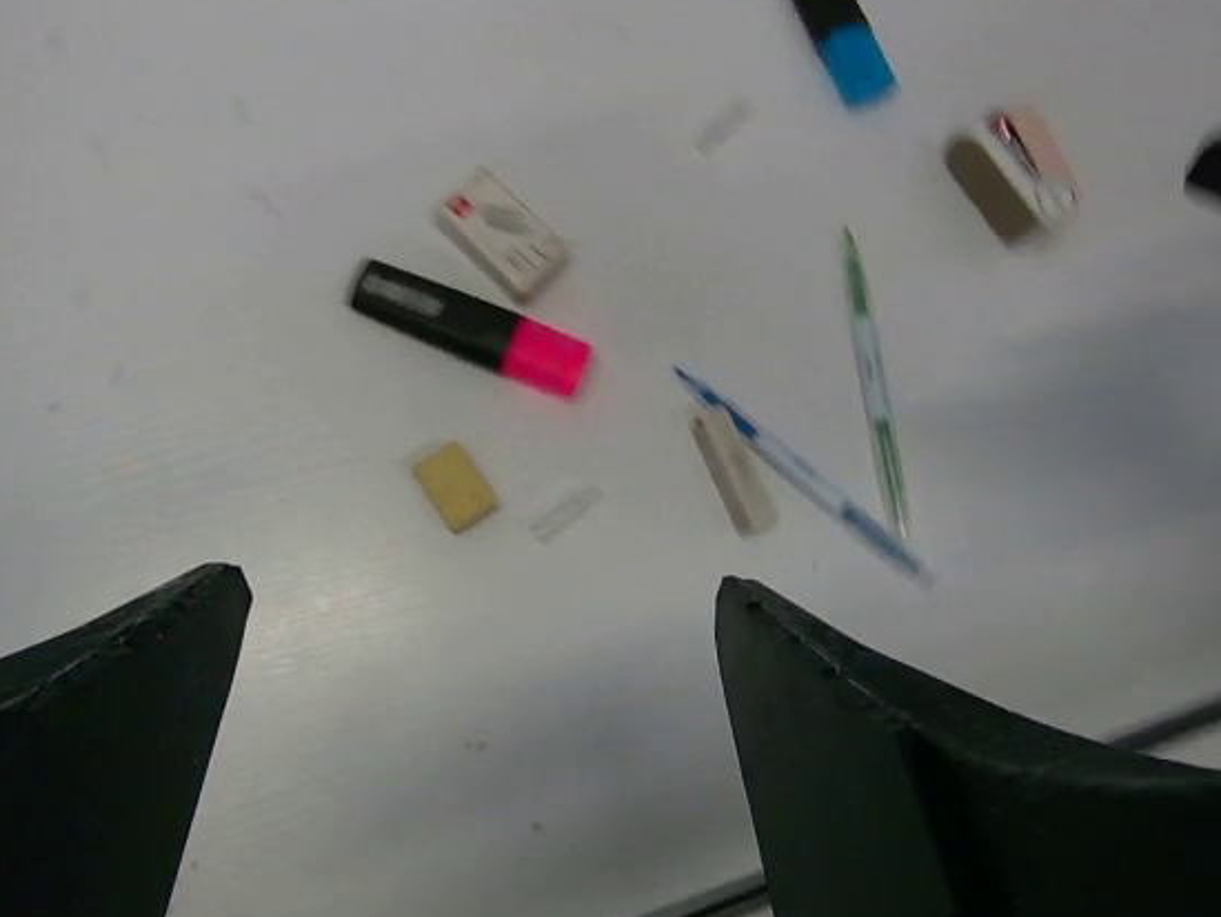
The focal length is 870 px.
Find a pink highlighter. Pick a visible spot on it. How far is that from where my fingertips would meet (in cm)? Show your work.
Where the fingertips would meet: pixel (475, 589), depth ≈ 14.9 cm
Pink highlighter: pixel (449, 318), depth ≈ 36.6 cm
Ahead = object depth − fingertip depth = 36.6 − 14.9 = 21.7 cm
Right of the fingertips ≈ -2.0 cm
Down from the fingertips ≈ -8.9 cm
Straight-line distance = √(ahead² + right² + down²) = √(21.7² + (-2.0)² + (-8.9)²) = 23.5 cm
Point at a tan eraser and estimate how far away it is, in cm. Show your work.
Position in the image: (462, 496)
Edges: (434, 453), (477, 520)
Apparent size = √((477 − 434)² + (520 − 453)²) = 80 px
Actual size ≈ 3.3 cm
Distance from the camera = focal length × actual size ÷ apparent size = 870 × 3.3 ÷ 80 = 35.9 cm
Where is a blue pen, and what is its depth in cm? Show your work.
Position in the image: (773, 451)
Edges: (676, 370), (930, 582)
Apparent size = √((930 − 676)² + (582 − 370)²) = 331 px
Actual size ≈ 14.6 cm
Distance from the camera = focal length × actual size ÷ apparent size = 870 × 14.6 ÷ 331 = 38.4 cm
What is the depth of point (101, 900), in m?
0.101
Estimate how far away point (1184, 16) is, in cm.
45.2
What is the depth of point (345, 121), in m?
0.393
